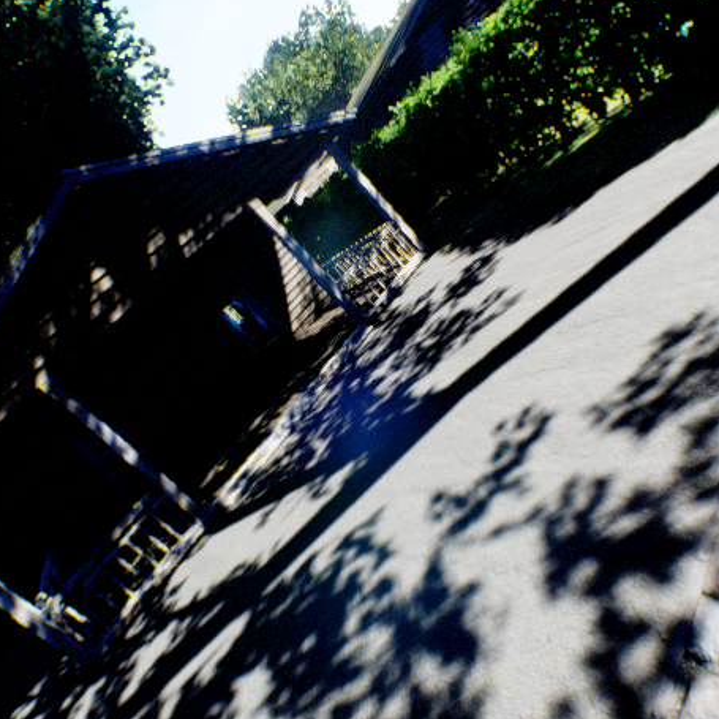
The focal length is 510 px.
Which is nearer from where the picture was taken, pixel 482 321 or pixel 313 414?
pixel 482 321

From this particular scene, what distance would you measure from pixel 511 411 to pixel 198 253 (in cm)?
734

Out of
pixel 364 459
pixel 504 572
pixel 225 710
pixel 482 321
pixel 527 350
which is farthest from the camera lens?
pixel 482 321

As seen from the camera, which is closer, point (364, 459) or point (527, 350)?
point (527, 350)

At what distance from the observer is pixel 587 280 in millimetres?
5868

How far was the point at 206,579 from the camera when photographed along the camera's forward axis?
7401mm

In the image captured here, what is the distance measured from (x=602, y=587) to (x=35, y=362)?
8.19 metres

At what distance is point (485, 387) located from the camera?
5.74 m

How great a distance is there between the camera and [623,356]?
4.49 m

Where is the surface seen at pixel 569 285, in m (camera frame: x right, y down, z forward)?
(2.50, -0.91, 6.08)

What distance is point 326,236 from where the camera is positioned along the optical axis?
2405 centimetres

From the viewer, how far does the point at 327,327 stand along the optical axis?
13.6 meters

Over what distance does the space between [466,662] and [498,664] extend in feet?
0.80

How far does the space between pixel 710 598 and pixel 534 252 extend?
5.68 meters

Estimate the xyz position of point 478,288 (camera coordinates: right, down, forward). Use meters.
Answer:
(1.90, -1.18, 8.13)

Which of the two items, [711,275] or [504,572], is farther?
[711,275]

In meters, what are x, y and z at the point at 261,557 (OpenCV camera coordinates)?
(-1.27, 2.50, 6.66)

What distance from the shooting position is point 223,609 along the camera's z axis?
6365 millimetres

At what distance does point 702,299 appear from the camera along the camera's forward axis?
430 cm

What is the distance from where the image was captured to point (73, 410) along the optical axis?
8069 mm

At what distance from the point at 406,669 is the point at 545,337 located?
350cm

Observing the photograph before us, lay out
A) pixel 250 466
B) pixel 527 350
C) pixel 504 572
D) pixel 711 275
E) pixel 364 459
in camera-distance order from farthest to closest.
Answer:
pixel 250 466 → pixel 364 459 → pixel 527 350 → pixel 711 275 → pixel 504 572

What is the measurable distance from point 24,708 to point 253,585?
604cm
